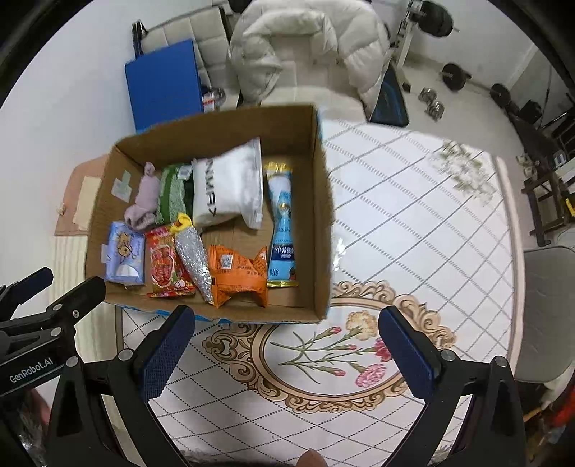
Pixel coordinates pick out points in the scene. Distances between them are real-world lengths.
Next, the distance between the point at (100, 210) and the point at (393, 287). Answer in a sentence.
A string stretched from the point at (100, 210) to the point at (393, 287) would measure 47.0cm.

Next, the distance between the point at (315, 150) and the point at (211, 382). Answer in a sentence.
A string stretched from the point at (315, 150) to the point at (211, 382) would measure 37.8cm.

Next, the distance between the point at (399, 294) and the point at (280, 199). Answer in a sentence.
A string stretched from the point at (399, 294) to the point at (280, 199) would measure 22.2cm.

